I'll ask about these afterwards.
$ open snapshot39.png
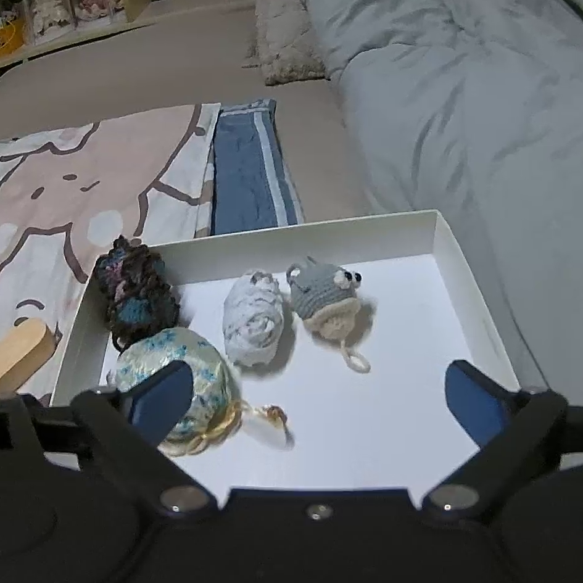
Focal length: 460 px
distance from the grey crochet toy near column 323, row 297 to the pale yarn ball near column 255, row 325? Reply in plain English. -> Measured in 3D, the distance from the grey crochet toy near column 323, row 297 to the pale yarn ball near column 255, row 325 is 54 mm.
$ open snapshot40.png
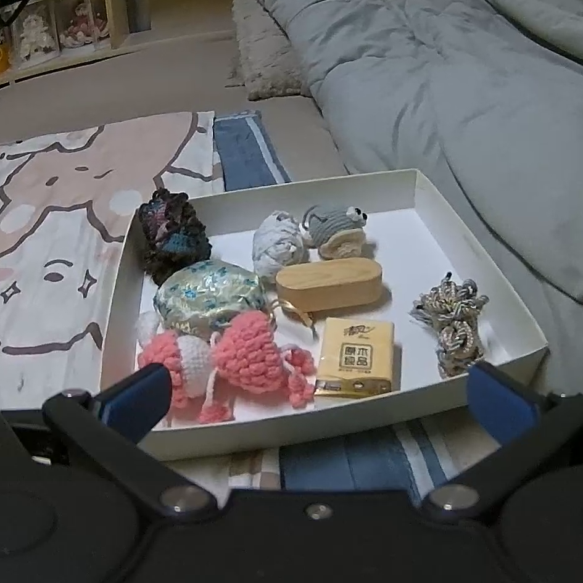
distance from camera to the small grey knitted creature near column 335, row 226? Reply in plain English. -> The distance from the camera to the small grey knitted creature near column 335, row 226 comes out to 426 mm.
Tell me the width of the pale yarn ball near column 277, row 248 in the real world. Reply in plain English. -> The pale yarn ball near column 277, row 248 measures 55 mm across.
